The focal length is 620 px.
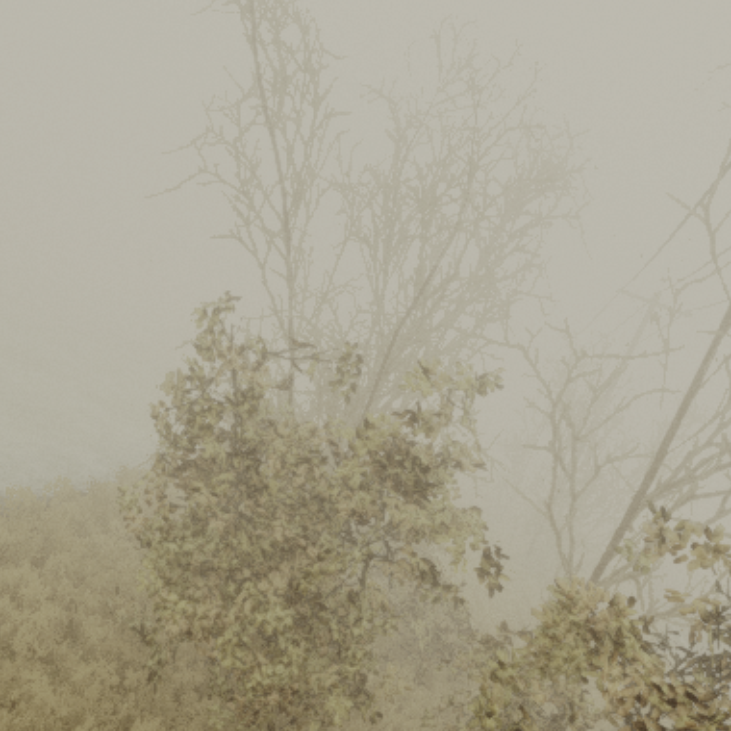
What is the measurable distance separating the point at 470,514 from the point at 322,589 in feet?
7.38

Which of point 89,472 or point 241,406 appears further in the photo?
point 89,472

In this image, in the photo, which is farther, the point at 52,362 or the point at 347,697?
the point at 52,362

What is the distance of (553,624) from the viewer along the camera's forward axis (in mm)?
5089

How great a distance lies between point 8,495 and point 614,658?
487 inches

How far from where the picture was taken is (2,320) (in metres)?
30.1

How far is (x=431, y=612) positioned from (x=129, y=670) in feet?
19.9

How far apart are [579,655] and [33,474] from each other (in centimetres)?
1327

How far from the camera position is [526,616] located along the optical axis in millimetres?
18289

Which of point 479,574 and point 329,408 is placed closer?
point 479,574

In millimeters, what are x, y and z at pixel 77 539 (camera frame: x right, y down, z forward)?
(-5519, 3360, 11048)

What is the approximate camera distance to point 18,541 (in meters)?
9.83

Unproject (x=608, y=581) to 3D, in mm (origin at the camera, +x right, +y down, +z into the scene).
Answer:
(3623, 3315, 9506)

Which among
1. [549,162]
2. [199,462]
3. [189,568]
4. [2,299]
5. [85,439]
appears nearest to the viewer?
[189,568]

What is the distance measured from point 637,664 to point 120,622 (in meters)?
7.09

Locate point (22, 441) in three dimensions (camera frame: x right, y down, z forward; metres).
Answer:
(-9.57, 2.15, 16.09)

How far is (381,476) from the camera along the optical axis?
23.9 feet

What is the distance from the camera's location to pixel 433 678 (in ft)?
38.0

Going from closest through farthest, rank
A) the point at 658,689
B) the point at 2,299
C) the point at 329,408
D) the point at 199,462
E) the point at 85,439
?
the point at 658,689, the point at 199,462, the point at 329,408, the point at 85,439, the point at 2,299

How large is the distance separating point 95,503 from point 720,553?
39.8 ft

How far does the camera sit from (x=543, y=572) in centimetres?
2446
